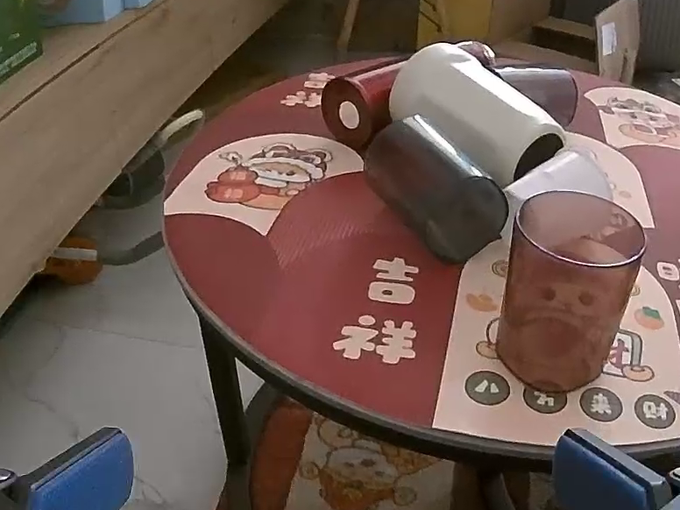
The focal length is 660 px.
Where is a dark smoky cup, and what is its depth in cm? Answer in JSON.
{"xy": [435, 190], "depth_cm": 39.9}
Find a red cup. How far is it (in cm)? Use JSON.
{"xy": [356, 107], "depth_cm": 53.6}
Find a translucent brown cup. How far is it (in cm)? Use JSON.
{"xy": [568, 291], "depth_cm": 29.8}
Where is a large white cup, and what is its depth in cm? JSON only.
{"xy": [474, 116], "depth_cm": 47.4}
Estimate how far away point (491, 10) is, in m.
1.454
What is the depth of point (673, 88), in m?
1.654
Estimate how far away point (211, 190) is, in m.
0.508
